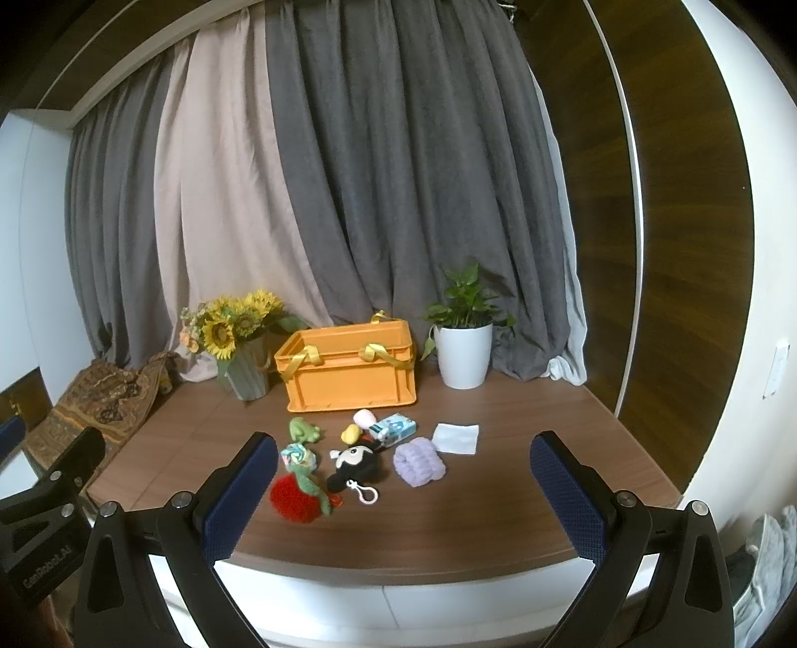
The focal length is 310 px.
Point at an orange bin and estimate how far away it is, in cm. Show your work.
Location: (358, 365)
Endpoints: (281, 375), (414, 360)
Apparent span = sqrt((414 - 281)^2 + (375 - 360)^2) = 134 px
True span: about 28.1 cm
Distance from the camera = focal length * true span / apparent span = 310 * 28.1 / 134 = 65.0 cm
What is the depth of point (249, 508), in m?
0.08
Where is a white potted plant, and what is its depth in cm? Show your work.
Location: (463, 322)
Endpoints: (429, 307), (492, 340)
Apparent span = sqrt((492 - 429)^2 + (340 - 307)^2) = 71 px
True span: about 15.9 cm
Distance from the camera = focal length * true span / apparent span = 310 * 15.9 / 71 = 69.4 cm
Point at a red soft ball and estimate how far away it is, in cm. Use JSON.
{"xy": [294, 505], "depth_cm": 35.6}
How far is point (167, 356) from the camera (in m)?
0.77
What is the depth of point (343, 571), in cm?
29.8
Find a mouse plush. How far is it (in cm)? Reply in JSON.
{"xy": [358, 462], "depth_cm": 43.0}
